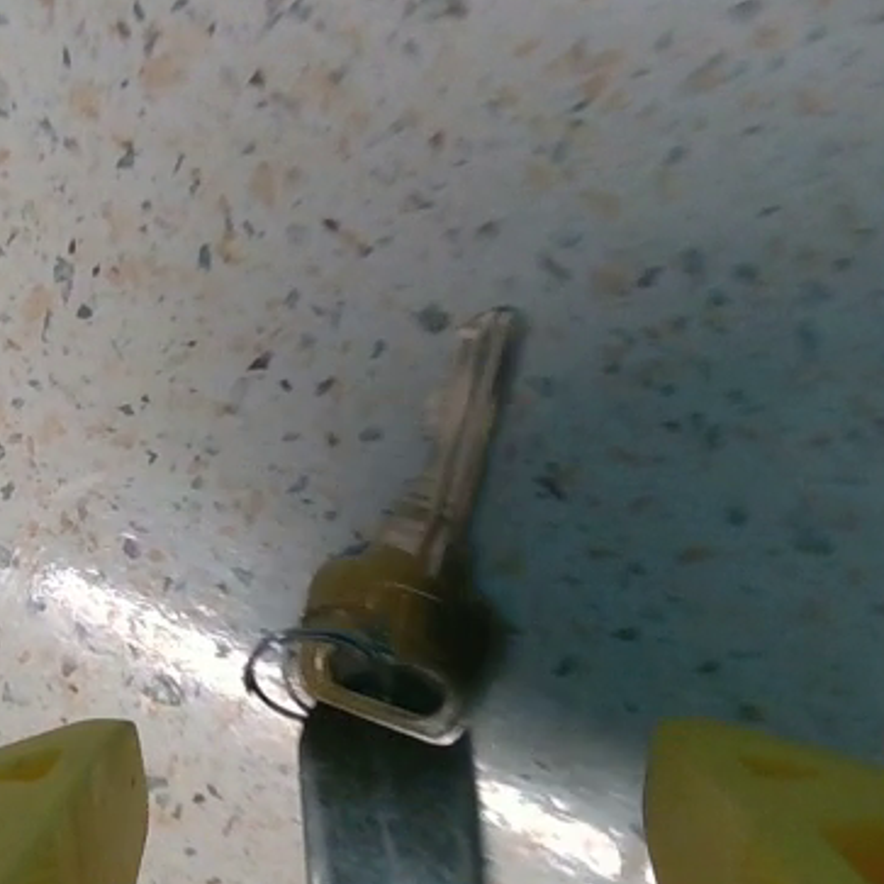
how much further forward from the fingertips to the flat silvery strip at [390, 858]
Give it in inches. About 0.6 inches.
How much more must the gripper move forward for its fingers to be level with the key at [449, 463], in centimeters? Estimated 3.3 centimeters.
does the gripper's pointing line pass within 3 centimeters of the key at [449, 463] Yes.
